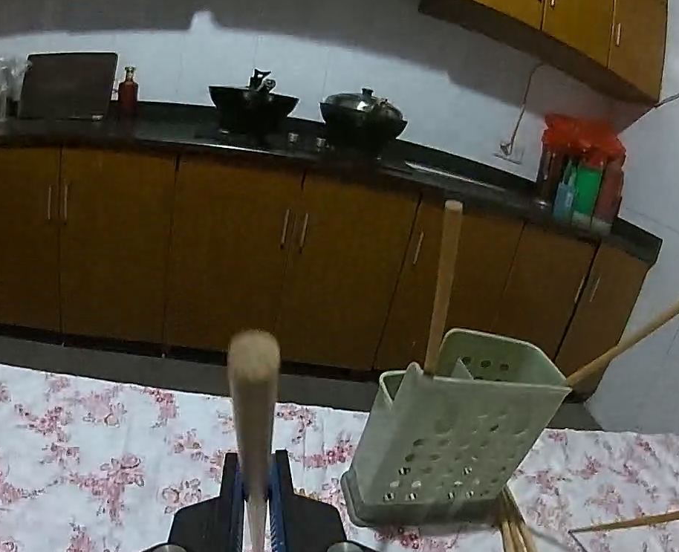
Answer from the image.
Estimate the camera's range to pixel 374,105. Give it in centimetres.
154.1 centimetres or so.

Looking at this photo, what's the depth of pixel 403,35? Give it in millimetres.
Estimated at 1828 millimetres.

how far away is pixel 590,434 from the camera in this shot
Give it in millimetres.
Pixel 590,434 sits about 535 millimetres away.

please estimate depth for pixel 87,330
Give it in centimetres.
The depth is 144.6 centimetres.

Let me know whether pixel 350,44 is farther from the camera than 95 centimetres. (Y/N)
Y.

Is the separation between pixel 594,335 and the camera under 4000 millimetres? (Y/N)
Y.

